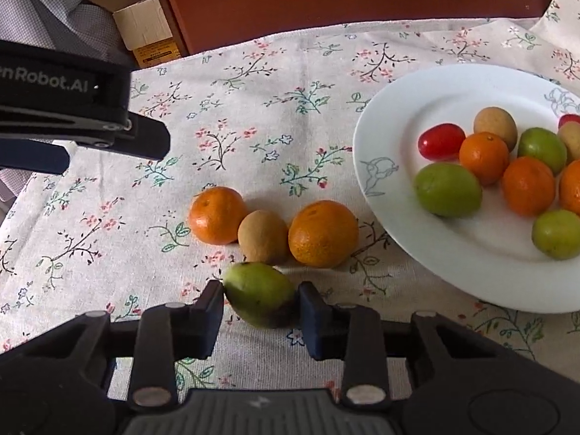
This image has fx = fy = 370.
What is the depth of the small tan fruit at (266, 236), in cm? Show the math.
True size ≈ 2.5 cm
Opposite edges: (237, 238), (287, 236)
Apparent size = √((287 − 237)² + (238 − 236)²) = 50 px
Depth = focal length × true size ÷ apparent size = 370 × 2.5 ÷ 50 = 18.5 cm
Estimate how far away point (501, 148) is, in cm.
16.4
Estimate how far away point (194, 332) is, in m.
0.096
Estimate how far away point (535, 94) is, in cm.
20.7
